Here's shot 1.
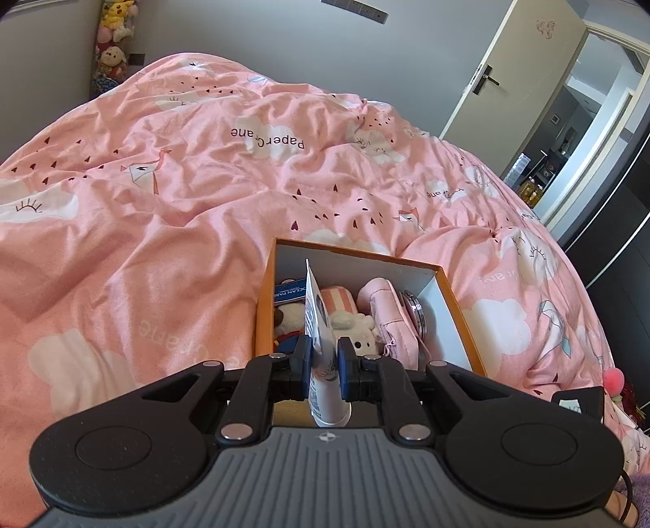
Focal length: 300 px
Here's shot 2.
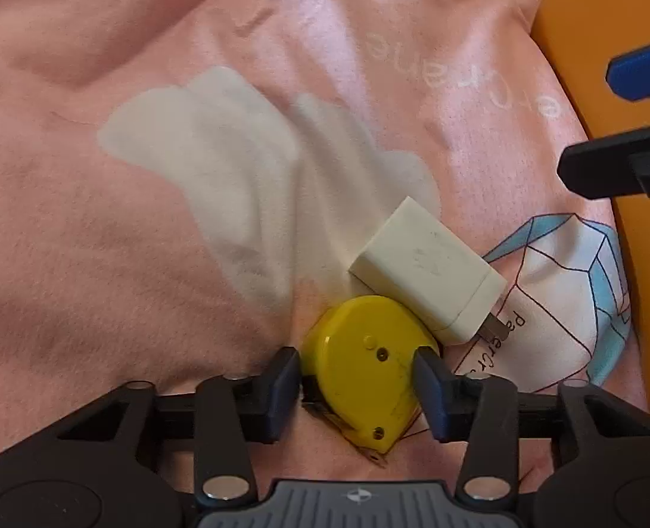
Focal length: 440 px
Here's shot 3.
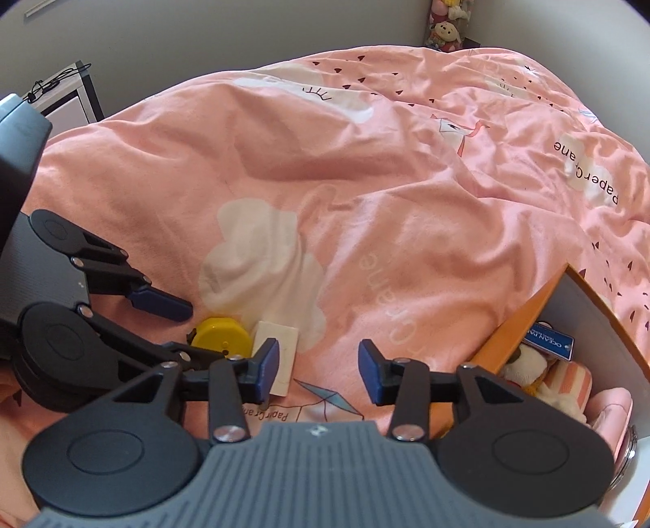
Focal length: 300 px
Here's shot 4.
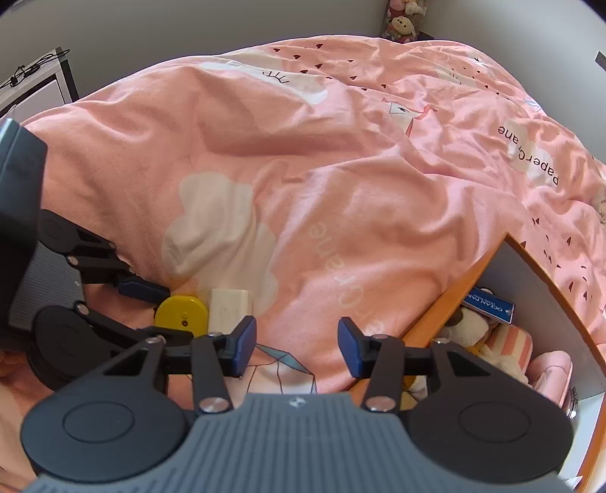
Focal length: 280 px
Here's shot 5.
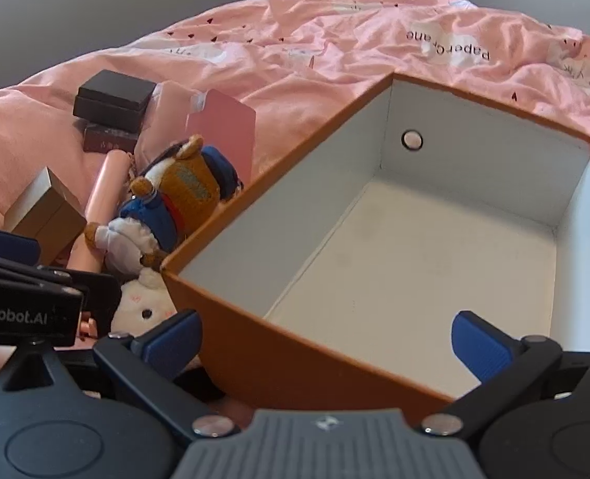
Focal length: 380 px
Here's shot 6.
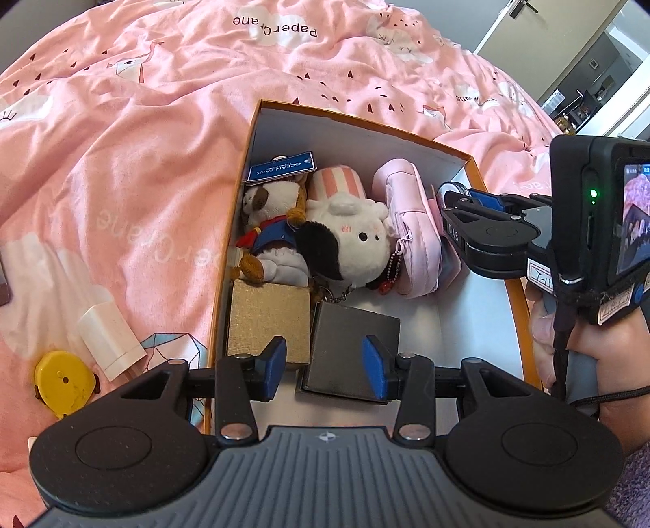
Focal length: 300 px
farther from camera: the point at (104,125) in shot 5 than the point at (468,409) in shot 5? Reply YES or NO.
YES.

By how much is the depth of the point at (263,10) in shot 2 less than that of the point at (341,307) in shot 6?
46 mm.

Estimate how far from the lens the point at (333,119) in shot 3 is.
About 306 mm.

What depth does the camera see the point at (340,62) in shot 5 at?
About 568 mm.

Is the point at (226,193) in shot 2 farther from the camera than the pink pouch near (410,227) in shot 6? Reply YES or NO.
NO.

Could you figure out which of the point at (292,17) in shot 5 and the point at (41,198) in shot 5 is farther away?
The point at (292,17) in shot 5.

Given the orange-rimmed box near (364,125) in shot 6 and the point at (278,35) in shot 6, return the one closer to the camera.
The orange-rimmed box near (364,125) in shot 6.

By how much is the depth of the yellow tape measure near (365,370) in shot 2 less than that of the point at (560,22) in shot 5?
1297 mm.

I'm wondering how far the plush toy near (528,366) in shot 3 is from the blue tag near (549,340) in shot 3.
About 34 mm.

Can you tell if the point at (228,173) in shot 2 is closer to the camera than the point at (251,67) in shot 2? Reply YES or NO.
YES.

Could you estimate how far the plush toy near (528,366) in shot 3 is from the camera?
About 183 mm.

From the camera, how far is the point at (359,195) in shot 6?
About 268 mm.

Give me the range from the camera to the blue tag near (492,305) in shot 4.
About 202 mm.

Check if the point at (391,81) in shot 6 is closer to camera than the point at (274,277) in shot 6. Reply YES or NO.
NO.

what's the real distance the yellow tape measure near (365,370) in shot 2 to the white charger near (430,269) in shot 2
About 50 mm.

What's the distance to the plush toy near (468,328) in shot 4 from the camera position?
About 194 mm.

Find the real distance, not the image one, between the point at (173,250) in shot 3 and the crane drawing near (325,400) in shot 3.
About 167 mm.

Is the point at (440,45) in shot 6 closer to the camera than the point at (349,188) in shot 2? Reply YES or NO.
NO.

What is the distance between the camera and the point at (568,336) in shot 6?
About 104 mm.

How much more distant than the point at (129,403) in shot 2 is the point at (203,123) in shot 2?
About 83 mm.

